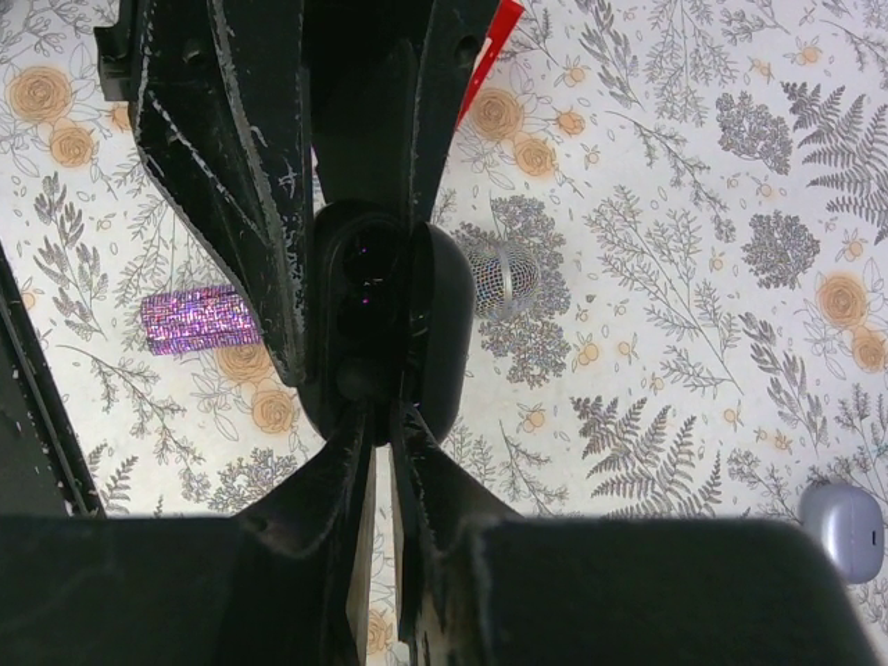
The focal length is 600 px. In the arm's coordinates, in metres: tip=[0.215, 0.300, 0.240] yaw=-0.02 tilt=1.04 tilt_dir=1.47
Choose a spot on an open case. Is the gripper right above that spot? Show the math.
Open case: at (375, 318)
Going straight down, the gripper lands at: (342, 426)
Gap right in the image ≈ -0.001 m
Gap up in the image ≈ 0.023 m
Image right, in the arm's axes = (cos(yaw), sin(yaw)) = (cos(-0.02), sin(-0.02)) = (1.000, -0.020)
Image up, in the arm's axes = (-sin(yaw), cos(yaw)) = (0.020, 1.000)
Move = gap right × image right + gap up × image up = -0.001 × (1.000, -0.020) + 0.023 × (0.020, 1.000) = (-0.001, 0.023) m
Target = tip + move = (0.215, 0.300) + (-0.001, 0.023) = (0.214, 0.323) m
Distance to move = √((-0.001)² + 0.023²) = 0.023 m
Lined up (within 0.02 m)? 0.023 ≥ 0.02, so no
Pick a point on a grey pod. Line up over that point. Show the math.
Grey pod: at (842, 527)
Going straight down, the gripper lands at: (342, 426)
Gap right in the image ≈ 0.322 m
Gap up in the image ≈ -0.069 m
Image right, in the arm's axes = (cos(yaw), sin(yaw)) = (cos(-0.02), sin(-0.02)) = (1.000, -0.020)
Image up, in the arm's axes = (-sin(yaw), cos(yaw)) = (0.020, 1.000)
Move = gap right × image right + gap up × image up = 0.322 × (1.000, -0.020) + (-0.069) × (0.020, 1.000) = (0.321, -0.075) m
Target = tip + move = (0.215, 0.300) + (0.321, -0.075) = (0.536, 0.225) m
Distance to move = √(0.321² + (-0.075)²) = 0.330 m
Lined up to begin with (within 0.02 m)? 0.330 ≥ 0.02, so no
